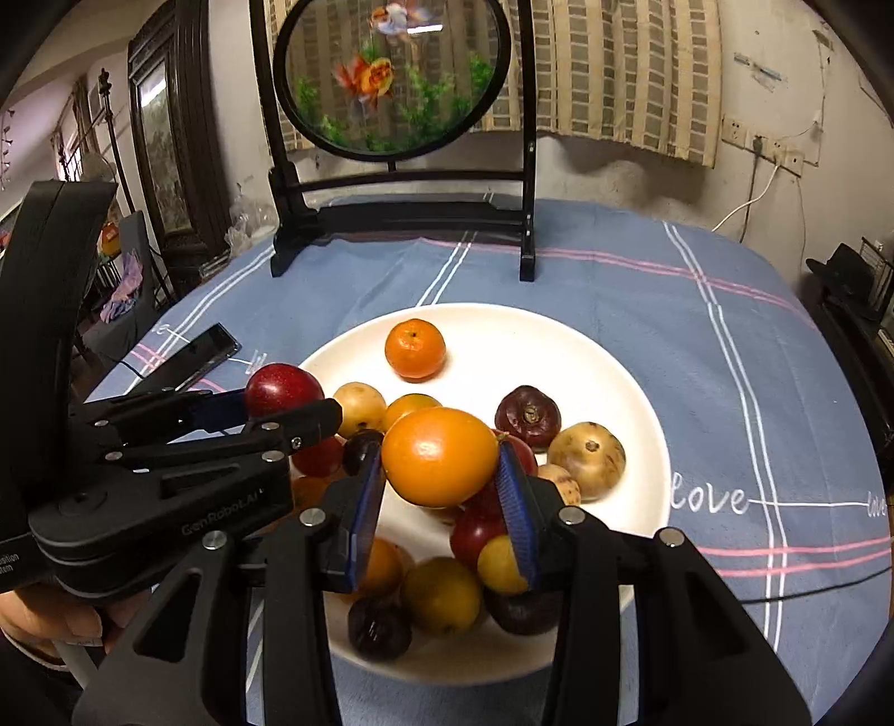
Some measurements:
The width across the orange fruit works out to 3.7cm.
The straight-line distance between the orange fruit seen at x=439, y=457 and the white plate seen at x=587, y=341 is 17.2cm.
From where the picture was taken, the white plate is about 22.9cm away.
